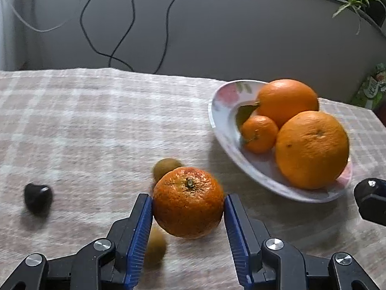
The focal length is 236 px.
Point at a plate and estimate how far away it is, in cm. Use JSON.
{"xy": [224, 99], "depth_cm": 25.4}
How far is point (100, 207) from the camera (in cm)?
16.8
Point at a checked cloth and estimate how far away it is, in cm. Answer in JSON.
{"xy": [40, 122], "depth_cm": 20.8}
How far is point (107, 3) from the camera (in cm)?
43.7
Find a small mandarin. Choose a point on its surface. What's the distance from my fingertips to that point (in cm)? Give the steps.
Where the fingertips would meet: at (188, 201), depth ~ 13.1 cm
Small mandarin: at (258, 134), depth ~ 21.7 cm
Forward = object depth - fingertip depth = 21.7 - 13.1 = 8.6 cm
Right of the fingertips ~ 6.7 cm
Down from the fingertips ~ -4.0 cm
Total distance = sqrt(forward**2 + right**2 + down**2) = sqrt(8.6**2 + 6.7**2 + (-4.0)**2) = 11.6 cm
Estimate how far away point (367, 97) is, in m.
0.745
